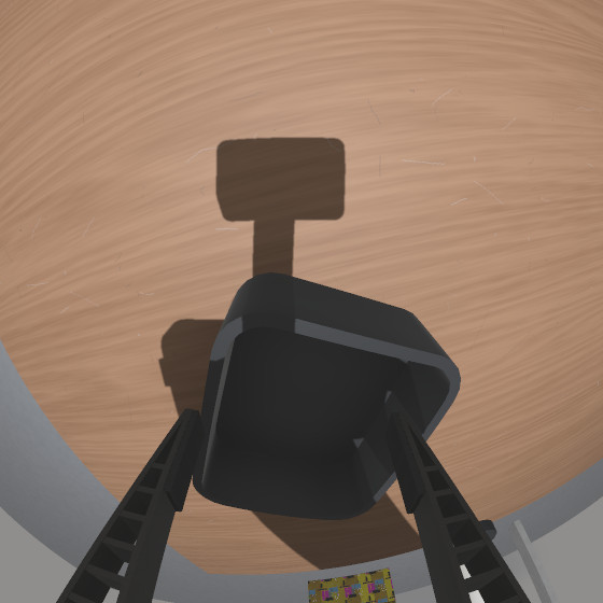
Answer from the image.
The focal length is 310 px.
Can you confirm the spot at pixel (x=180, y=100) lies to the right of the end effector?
No
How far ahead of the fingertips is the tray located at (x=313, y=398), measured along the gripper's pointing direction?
6.4 centimetres
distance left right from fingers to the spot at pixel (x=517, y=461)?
Right: 21.7 centimetres
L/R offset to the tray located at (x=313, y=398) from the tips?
Right: 1.0 centimetres
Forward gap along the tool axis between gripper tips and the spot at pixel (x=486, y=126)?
7.0 centimetres
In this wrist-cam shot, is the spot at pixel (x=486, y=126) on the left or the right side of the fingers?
Right
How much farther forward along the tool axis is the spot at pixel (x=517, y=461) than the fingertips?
7.1 centimetres
